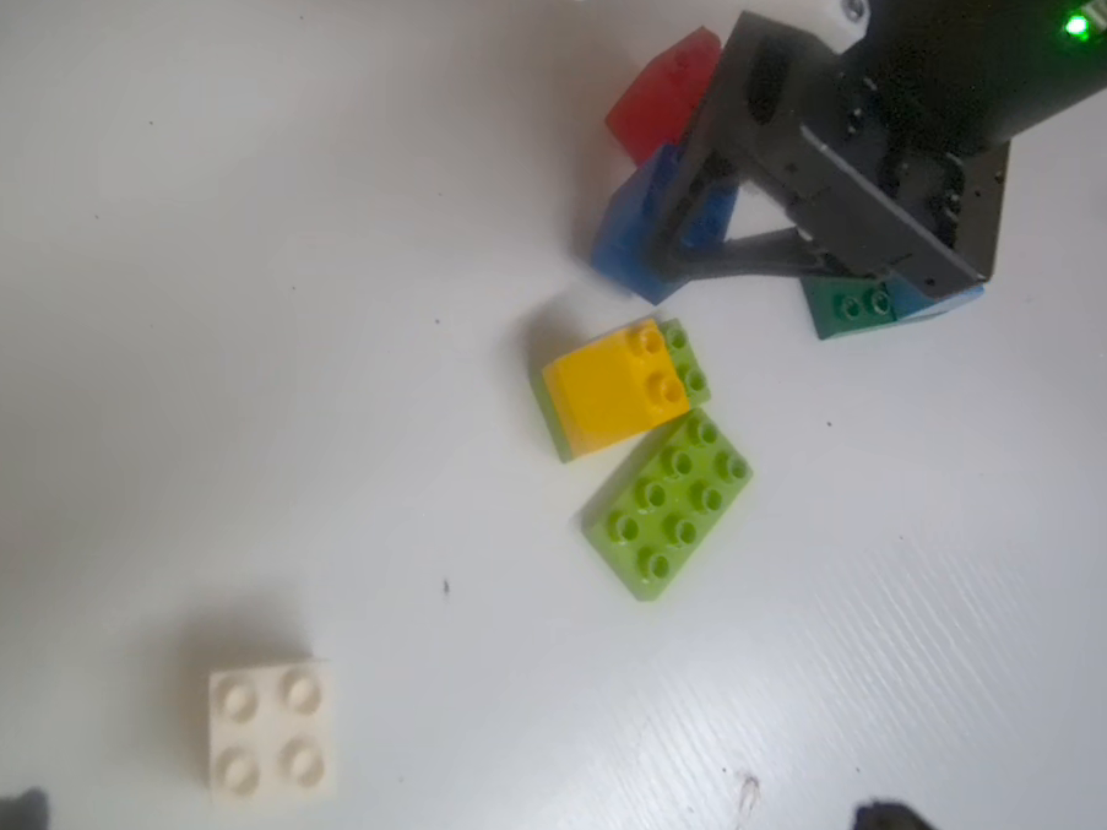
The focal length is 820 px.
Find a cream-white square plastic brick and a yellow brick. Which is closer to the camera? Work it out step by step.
Cream-white square plastic brick: pixel (270, 747), depth ~ 20.3 cm
Yellow brick: pixel (613, 390), depth ~ 26.8 cm
Depths: 20.3 < 26.8
Closer: cream-white square plastic brick
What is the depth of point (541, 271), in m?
0.305
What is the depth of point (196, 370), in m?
0.260
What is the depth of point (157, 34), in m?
0.284
